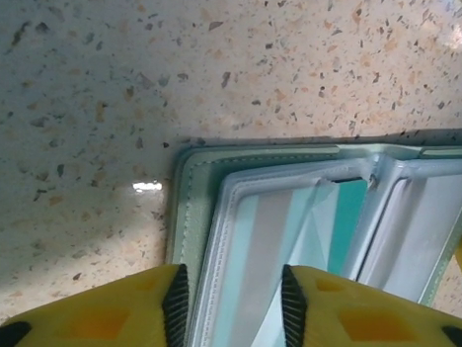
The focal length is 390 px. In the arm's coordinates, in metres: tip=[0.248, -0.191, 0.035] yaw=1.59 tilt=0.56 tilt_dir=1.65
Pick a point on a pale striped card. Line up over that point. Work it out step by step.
Pale striped card: pixel (274, 242)
Where the gripper would land: (192, 231)
Error right in the picture ≈ 0.026 m
Error up in the picture ≈ -0.010 m
Picture right, in the arm's axes = (cos(yaw), sin(yaw)) = (cos(1.59), sin(1.59)) = (-0.019, 1.000)
Picture up, in the arm's axes = (-sin(yaw), cos(yaw)) = (-1.000, -0.019)
Move = error right × picture right + error up × picture up = 0.026 × (-0.019, 1.000) + (-0.010) × (-1.000, -0.019) = (0.010, 0.026) m
New position = tip + move = (0.248, -0.191) + (0.010, 0.026) = (0.258, -0.165) m
Distance to move = √(0.010² + 0.026²) = 0.028 m
Lined up before the move (within 0.02 m)? 0.028 ≥ 0.02, so no
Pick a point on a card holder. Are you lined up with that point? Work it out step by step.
Card holder: pixel (198, 193)
Where the gripper would land: (192, 231)
Error right in the picture ≈ 0.003 m
Error up in the picture ≈ 0.012 m
Picture right, in the arm's axes = (cos(yaw), sin(yaw)) = (cos(1.59), sin(1.59)) = (-0.019, 1.000)
Picture up, in the arm's axes = (-sin(yaw), cos(yaw)) = (-1.000, -0.019)
Move = error right × picture right + error up × picture up = 0.003 × (-0.019, 1.000) + 0.012 × (-1.000, -0.019) = (-0.012, 0.003) m
New position = tip + move = (0.248, -0.191) + (-0.012, 0.003) = (0.236, -0.188) m
Distance to move = √((-0.012)² + 0.003²) = 0.012 m
Lined up (within 0.02 m)? 0.012 < 0.02, so yes
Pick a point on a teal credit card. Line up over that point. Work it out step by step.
Teal credit card: pixel (348, 222)
Where the gripper would land: (192, 231)
Error right in the picture ≈ 0.059 m
Error up in the picture ≈ -0.015 m, ignoring height (the point only appears above the landing spot because of the viewpoint)
Picture right, in the arm's axes = (cos(yaw), sin(yaw)) = (cos(1.59), sin(1.59)) = (-0.019, 1.000)
Picture up, in the arm's axes = (-sin(yaw), cos(yaw)) = (-1.000, -0.019)
Move = error right × picture right + error up × picture up = 0.059 × (-0.019, 1.000) + (-0.015) × (-1.000, -0.019) = (0.014, 0.059) m
New position = tip + move = (0.248, -0.191) + (0.014, 0.059) = (0.262, -0.132) m
Distance to move = √(0.014² + 0.059²) = 0.061 m
Lined up before the move (within 0.02 m)? 0.061 ≥ 0.02, so no
